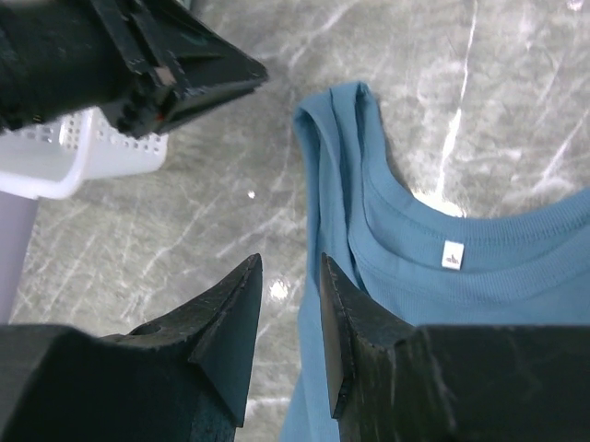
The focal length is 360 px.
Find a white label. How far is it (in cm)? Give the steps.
Location: (454, 249)
Endpoints: (450, 267), (454, 242)
Span in the image = sqrt((454 - 450)^2 + (267 - 242)^2) = 25 px
Real span: about 1.7 cm
Distance from the camera = focal length * real span / span in the image = 360 * 1.7 / 25 = 24.5 cm
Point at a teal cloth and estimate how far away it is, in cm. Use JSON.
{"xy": [523, 273], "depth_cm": 21.3}
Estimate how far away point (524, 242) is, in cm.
21.5
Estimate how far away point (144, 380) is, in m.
0.051
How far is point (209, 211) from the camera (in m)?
0.333
